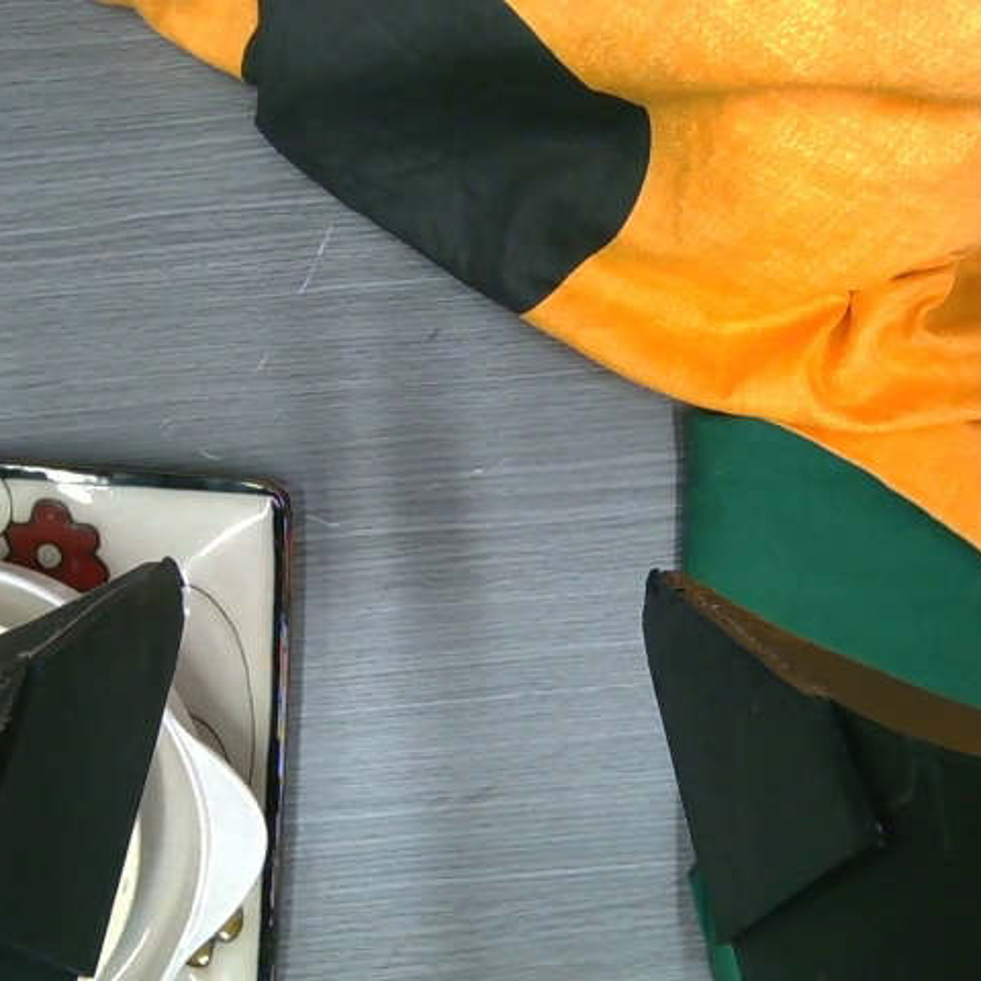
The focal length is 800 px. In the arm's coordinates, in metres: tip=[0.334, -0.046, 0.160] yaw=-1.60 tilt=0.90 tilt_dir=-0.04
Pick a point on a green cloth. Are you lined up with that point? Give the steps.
Green cloth: pixel (830, 552)
Spot straight below the gripper: (409, 546)
Gap right in the image ≈ 0.146 m
Gap up in the image ≈ 0.000 m
Image right, in the arm's axes = (cos(yaw), sin(yaw)) = (cos(-1.60), sin(-1.60)) = (-0.029, -1.000)
Image up, in the arm's axes = (-sin(yaw), cos(yaw)) = (1.000, -0.029)
Move = gap right × image right + gap up × image up = 0.146 × (-0.029, -1.000) + 0.000 × (1.000, -0.029) = (-0.004, -0.146) m
Target = tip + move = (0.334, -0.046) + (-0.004, -0.146) = (0.330, -0.192) m
Length of the move = √((-0.004)² + (-0.146)²) = 0.146 m
Lined up (within 0.02 m)? 0.146 ≥ 0.02, so no
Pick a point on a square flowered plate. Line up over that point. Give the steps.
Square flowered plate: pixel (227, 542)
Spot straight below the gripper: (409, 546)
Gap right in the image ≈ -0.062 m
Gap up in the image ≈ 0.002 m
Image right, in the arm's axes = (cos(yaw), sin(yaw)) = (cos(-1.60), sin(-1.60)) = (-0.029, -1.000)
Image up, in the arm's axes = (-sin(yaw), cos(yaw)) = (1.000, -0.029)
Move = gap right × image right + gap up × image up = -0.062 × (-0.029, -1.000) + 0.002 × (1.000, -0.029) = (0.004, 0.062) m
Target = tip + move = (0.334, -0.046) + (0.004, 0.062) = (0.338, 0.016) m
Length of the move = √(0.004² + 0.062²) = 0.062 m
Lined up before moving (within 0.02 m)? 0.062 ≥ 0.02, so no
